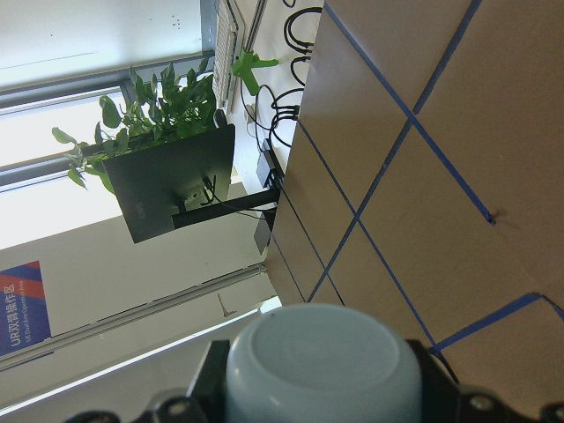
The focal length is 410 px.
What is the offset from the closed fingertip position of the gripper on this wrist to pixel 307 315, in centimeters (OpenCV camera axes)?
(-0.3, -1.9, -0.9)

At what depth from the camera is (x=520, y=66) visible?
357 mm

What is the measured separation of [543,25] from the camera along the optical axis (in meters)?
0.33

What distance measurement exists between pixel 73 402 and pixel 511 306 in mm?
2392

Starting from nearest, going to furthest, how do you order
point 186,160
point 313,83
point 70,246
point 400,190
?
point 400,190 < point 313,83 < point 186,160 < point 70,246

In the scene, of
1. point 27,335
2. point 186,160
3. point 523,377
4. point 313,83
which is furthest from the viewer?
point 27,335

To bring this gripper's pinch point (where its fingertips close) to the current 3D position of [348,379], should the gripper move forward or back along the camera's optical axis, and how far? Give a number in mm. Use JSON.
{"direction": "back", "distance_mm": 38}

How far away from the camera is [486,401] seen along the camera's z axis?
0.347ft

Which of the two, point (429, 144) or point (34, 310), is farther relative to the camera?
point (34, 310)

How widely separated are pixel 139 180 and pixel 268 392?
3.138ft

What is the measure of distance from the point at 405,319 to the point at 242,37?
866 millimetres

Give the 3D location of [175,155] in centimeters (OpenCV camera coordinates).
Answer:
(-25.9, -13.4, 98.2)

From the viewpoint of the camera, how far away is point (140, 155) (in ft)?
3.03

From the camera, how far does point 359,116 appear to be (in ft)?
2.00

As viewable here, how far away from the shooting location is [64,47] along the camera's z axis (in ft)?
10.97

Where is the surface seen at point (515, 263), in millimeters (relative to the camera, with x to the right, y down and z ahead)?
(242, 55, 427)

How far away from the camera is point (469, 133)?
0.43 m

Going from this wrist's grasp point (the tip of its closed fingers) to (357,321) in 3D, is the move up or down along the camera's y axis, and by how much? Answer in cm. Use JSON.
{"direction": "up", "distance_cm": 1.8}

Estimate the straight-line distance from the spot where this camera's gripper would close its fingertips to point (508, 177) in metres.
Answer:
0.33

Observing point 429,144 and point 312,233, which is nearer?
point 429,144

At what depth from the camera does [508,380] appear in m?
0.49

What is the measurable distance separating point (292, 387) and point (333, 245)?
72.3 centimetres

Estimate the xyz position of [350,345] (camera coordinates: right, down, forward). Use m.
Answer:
(0.022, 0.044, 0.136)

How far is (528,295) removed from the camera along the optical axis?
1.391ft

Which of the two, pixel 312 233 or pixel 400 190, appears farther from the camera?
pixel 312 233

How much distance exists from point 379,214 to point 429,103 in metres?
0.21

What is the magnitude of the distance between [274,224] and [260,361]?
103.2 centimetres
